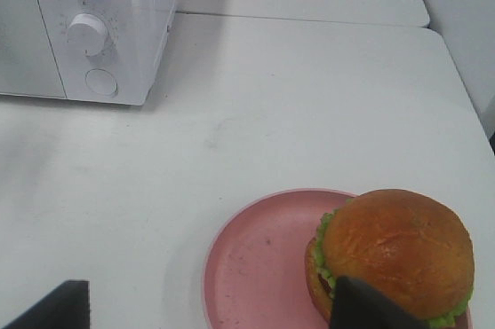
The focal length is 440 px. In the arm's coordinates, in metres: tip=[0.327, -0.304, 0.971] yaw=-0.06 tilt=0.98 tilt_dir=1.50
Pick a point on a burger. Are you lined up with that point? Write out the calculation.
Burger: at (393, 253)
Going straight down, the gripper lands: below the picture
Error right in the picture ≈ 0.122 m
Error up in the picture ≈ 0.089 m
Picture right, in the arm's axes = (cos(yaw), sin(yaw)) = (cos(-0.06), sin(-0.06)) = (0.998, -0.060)
Picture up, in the arm's axes = (-sin(yaw), cos(yaw)) = (0.060, 0.998)
Move = error right × picture right + error up × picture up = 0.122 × (0.998, -0.060) + 0.089 × (0.060, 0.998) = (0.127, 0.082) m
Target = tip + move = (0.327, -0.304) + (0.127, 0.082) = (0.454, -0.222) m
Distance to move = √(0.127² + 0.082²) = 0.151 m
Lined up (within 0.02 m)? 0.151 ≥ 0.02, so no
